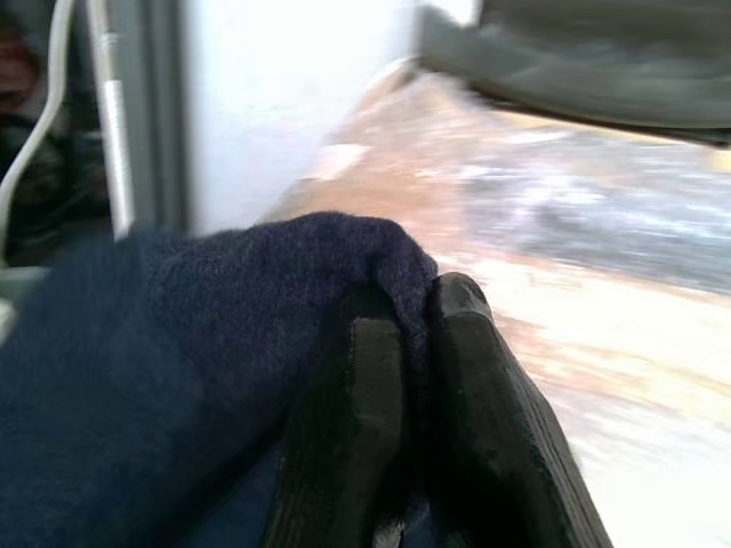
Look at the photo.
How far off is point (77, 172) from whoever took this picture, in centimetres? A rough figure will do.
92 cm, roughly.
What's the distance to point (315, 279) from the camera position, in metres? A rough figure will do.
About 0.09 m.
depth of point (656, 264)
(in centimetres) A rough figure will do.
Close to 17 cm.
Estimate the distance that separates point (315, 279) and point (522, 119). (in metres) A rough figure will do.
roughly 0.17 m
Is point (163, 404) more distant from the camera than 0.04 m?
Yes
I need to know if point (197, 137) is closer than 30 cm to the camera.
No
